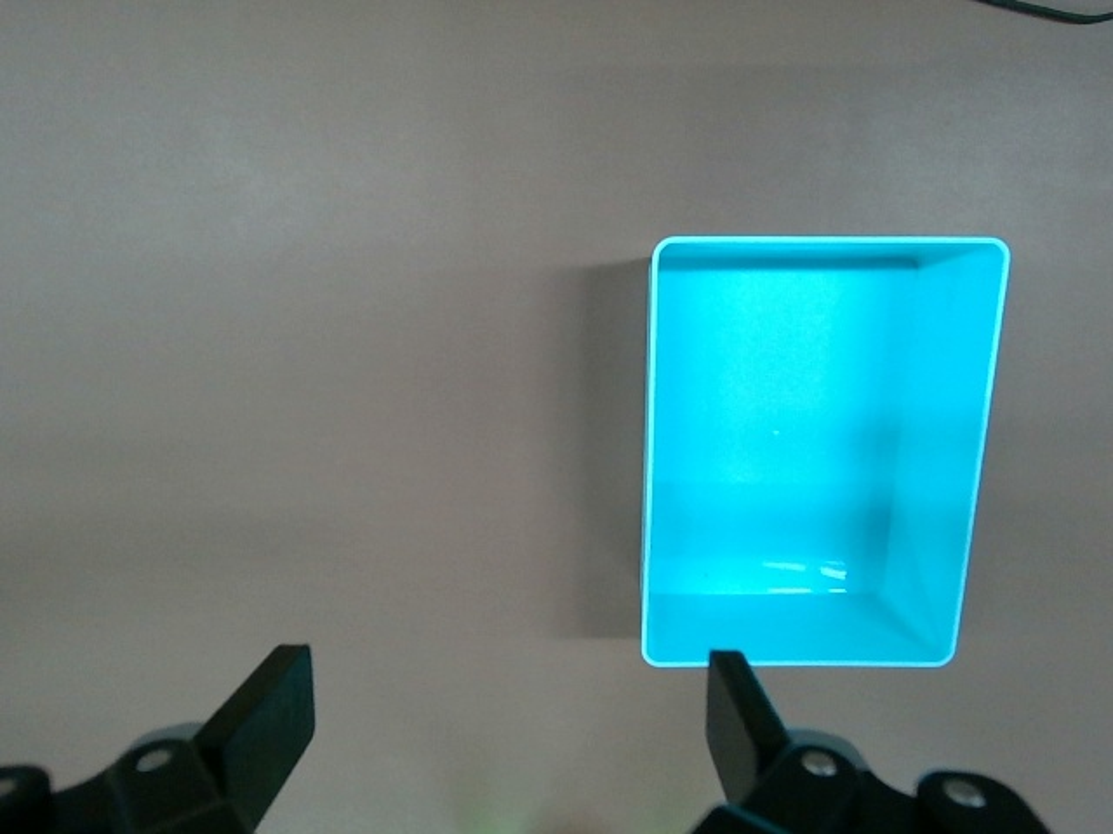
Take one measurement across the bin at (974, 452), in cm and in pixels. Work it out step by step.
True size: about 25.2 cm
Edge pixels: (646, 448), (983, 456)
Size in pixels = sqrt((983 - 646)^2 + (456 - 448)^2) = 337 px
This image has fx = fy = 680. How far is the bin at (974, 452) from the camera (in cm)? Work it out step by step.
Distance = focal length * true size / size in pixels = 680 * 25.2 / 337 = 50.8 cm
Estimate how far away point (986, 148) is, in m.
0.528
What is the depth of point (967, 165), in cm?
53.0
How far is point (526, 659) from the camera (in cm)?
62.0
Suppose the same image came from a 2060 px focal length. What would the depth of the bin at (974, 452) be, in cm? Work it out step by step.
Distance = focal length * true size / size in pixels = 2060 * 25.2 / 337 = 154.0 cm
